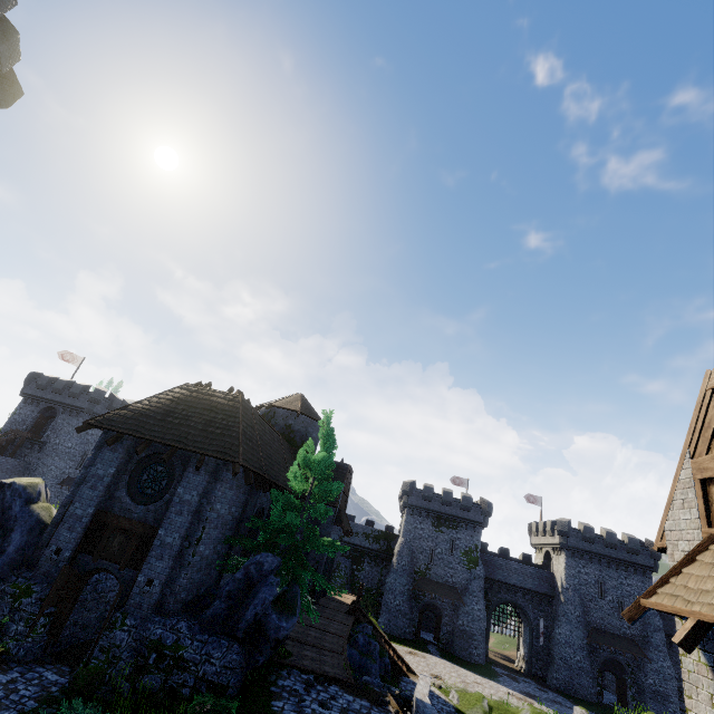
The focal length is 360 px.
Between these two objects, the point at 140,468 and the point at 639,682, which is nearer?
the point at 140,468

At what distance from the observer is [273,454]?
66.4 feet

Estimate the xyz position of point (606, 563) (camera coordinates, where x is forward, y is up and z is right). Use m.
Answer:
(43.44, -25.18, 30.34)

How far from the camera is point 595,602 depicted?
4175 cm

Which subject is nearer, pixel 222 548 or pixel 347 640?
pixel 222 548

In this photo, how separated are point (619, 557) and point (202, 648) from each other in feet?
167

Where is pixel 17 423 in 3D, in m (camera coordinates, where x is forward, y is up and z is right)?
(44.69, -8.31, -42.52)

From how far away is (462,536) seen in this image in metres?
45.8

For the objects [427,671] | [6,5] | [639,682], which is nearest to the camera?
[6,5]

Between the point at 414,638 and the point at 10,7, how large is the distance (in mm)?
56536

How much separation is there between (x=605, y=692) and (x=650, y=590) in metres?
56.5

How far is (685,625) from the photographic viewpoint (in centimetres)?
547

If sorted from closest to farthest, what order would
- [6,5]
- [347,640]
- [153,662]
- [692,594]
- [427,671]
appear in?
[692,594] < [153,662] < [6,5] < [347,640] < [427,671]

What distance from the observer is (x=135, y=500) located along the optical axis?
1402 cm

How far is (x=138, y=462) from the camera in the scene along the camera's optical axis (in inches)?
581

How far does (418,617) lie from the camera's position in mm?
42438

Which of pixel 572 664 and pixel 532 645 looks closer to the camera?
pixel 572 664

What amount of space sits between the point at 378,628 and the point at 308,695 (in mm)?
16804

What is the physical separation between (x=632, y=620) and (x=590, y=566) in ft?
159

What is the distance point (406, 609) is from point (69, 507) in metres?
40.7

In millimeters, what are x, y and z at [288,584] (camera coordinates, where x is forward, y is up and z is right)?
(13461, -8560, -2587)

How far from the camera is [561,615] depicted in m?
41.7

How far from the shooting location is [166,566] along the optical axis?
1255cm
